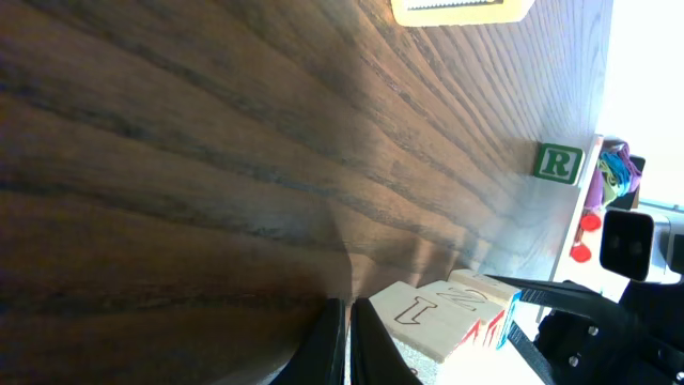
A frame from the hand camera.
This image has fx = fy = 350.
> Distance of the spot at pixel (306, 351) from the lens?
The depth of the spot at pixel (306, 351) is 64 mm.
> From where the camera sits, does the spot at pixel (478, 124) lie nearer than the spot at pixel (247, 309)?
no
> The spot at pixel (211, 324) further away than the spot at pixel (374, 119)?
no
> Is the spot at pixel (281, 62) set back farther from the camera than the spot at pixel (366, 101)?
no
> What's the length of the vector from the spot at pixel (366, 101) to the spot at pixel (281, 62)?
Taking depth into account, the spot at pixel (366, 101) and the spot at pixel (281, 62) are 28 mm apart.
